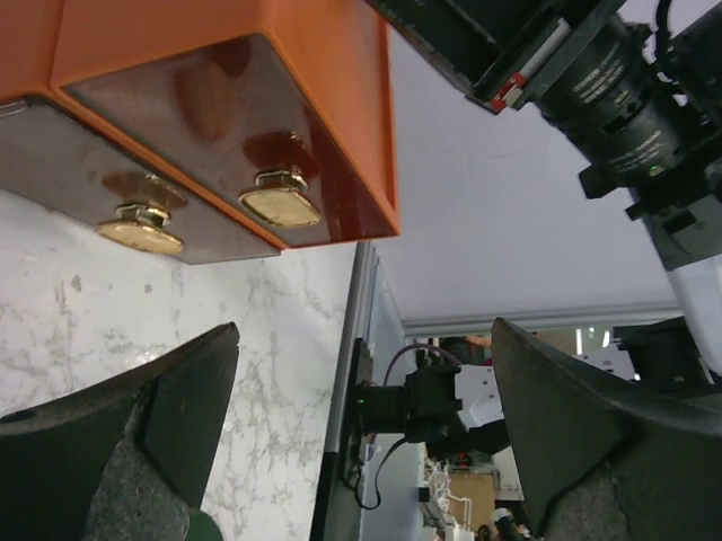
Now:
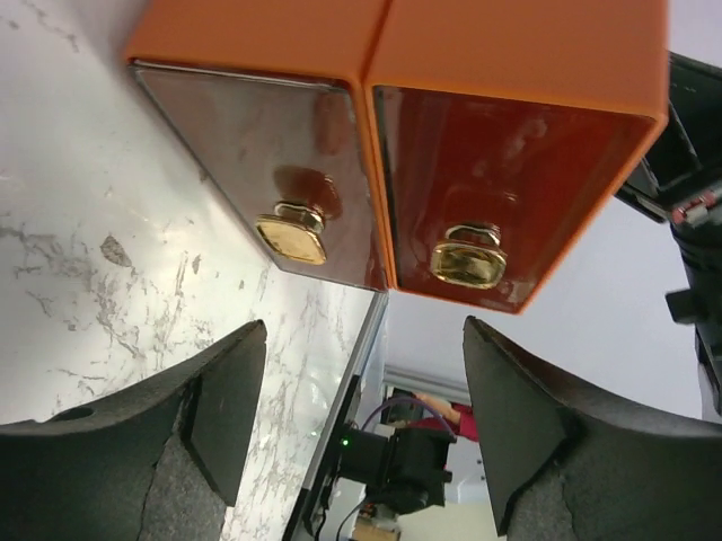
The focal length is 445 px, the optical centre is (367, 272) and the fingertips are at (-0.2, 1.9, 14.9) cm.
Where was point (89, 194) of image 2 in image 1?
out of view
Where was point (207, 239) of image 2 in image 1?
[81, 259]
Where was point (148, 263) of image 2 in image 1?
[12, 295]
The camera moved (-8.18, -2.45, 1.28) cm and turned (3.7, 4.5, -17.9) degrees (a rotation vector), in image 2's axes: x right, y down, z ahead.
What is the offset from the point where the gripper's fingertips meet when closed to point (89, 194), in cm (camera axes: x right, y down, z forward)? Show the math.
Same point in image 1: out of view, so can't triangulate
Estimated depth ≈ 13.1 cm
Right of the camera = (x − centre x) × depth ÷ focal length = (89 − 367) × 13.1 ÷ 445 = -8.2 cm
Down from the camera = (y − centre y) × depth ÷ focal length = (194 − 272) × 13.1 ÷ 445 = -2.3 cm
Offset = (right, down, depth) − fingertips = (-8.2, -2.3, 13.1) − (-0.2, 1.9, 14.9) = (-8.0, -4.2, -1.8) cm
Between the fingers? no
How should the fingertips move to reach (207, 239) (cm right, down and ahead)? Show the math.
Same point in image 1: (81, 259)
Lens distortion: small
Without the rotation = (81, 259) rotated by (-3.7, -4.5, 17.9) degrees = (46, 190)
Parallax in x = 46 − 207 = -161 px
Pixels from centre = 46 − 367 = -321 px
Depth = (focal length × move right − pixels from centre × move ahead) ÷ parallax = (445 × (-8.18) − (-321) × 1.28) ÷ (-161) = (-3640.1 − (-410.88)) ÷ (-161) = -3229.22 ÷ (-161) = 20.1 cm
Right of the camera = (x − centre x) × depth ÷ focal length = (207 − 367) × 20.1 ÷ 445 = -7.2 cm
Down from the camera = (y − centre y) × depth ÷ focal length = (239 − 272) × 20.1 ÷ 445 = -1.5 cm
Offset = (right, down, depth) − fingertips = (-7.2, -1.5, 20.1) − (-0.2, 1.9, 14.9) = (-7.0, -3.4, 5.2) cm
Between the fingers? no
